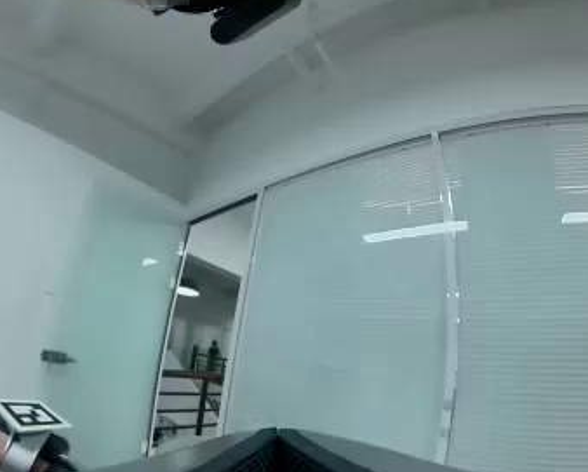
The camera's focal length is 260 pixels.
Query: Give the depth of the spot at (470, 457) relative to the camera.
Result: Roughly 0.599 metres from the viewpoint.
Query: Which one is less deep in the scene, the spot at (287, 319) or the spot at (338, 126)?
Result: The spot at (287, 319) is nearer the lens.
Query: how far apart the spot at (338, 126) and the spot at (470, 457)
Result: Best guess: 1.838 metres.
Query: distance from camera to the spot at (291, 389)?
Result: Estimated at 1.109 metres.
Query: what is distance of the spot at (91, 242) to the camera
Result: It's about 1.651 metres away.
